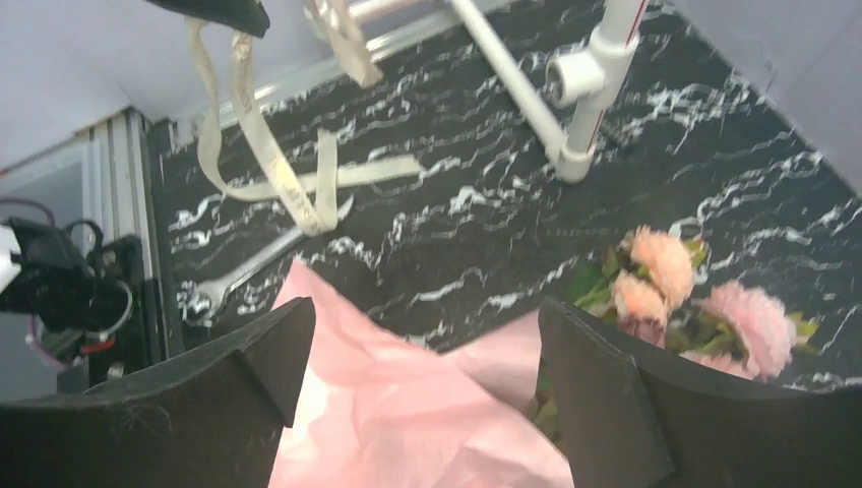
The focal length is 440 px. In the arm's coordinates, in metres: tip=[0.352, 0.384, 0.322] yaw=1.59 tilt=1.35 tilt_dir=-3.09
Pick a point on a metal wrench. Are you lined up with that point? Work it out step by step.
Metal wrench: at (220, 287)
Going straight down, the gripper lands at: (472, 398)
Error right in the image ≈ -0.287 m
Error up in the image ≈ 0.144 m
Image right, in the arm's axes = (cos(yaw), sin(yaw)) = (cos(1.59), sin(1.59)) = (-0.019, 1.000)
Image up, in the arm's axes = (-sin(yaw), cos(yaw)) = (-1.000, -0.019)
Move = error right × image right + error up × image up = -0.287 × (-0.019, 1.000) + 0.144 × (-1.000, -0.019) = (-0.139, -0.290) m
New position = tip + move = (0.352, 0.384) + (-0.139, -0.290) = (0.213, 0.094) m
Length of the move = √((-0.139)² + (-0.290)²) = 0.322 m
Lined up (within 0.02 m)? 0.322 ≥ 0.02, so no
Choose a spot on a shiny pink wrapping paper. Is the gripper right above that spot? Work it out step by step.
Shiny pink wrapping paper: at (411, 422)
Going straight down, the gripper lands at: (472, 398)
Error right in the image ≈ -0.049 m
Error up in the image ≈ -0.014 m
Image right, in the arm's axes = (cos(yaw), sin(yaw)) = (cos(1.59), sin(1.59)) = (-0.019, 1.000)
Image up, in the arm's axes = (-sin(yaw), cos(yaw)) = (-1.000, -0.019)
Move = error right × image right + error up × image up = -0.049 × (-0.019, 1.000) + (-0.014) × (-1.000, -0.019) = (0.015, -0.049) m
New position = tip + move = (0.352, 0.384) + (0.015, -0.049) = (0.367, 0.335) m
Length of the move = √(0.015² + (-0.049)²) = 0.051 m
Lined up (within 0.02 m)? 0.051 ≥ 0.02, so no
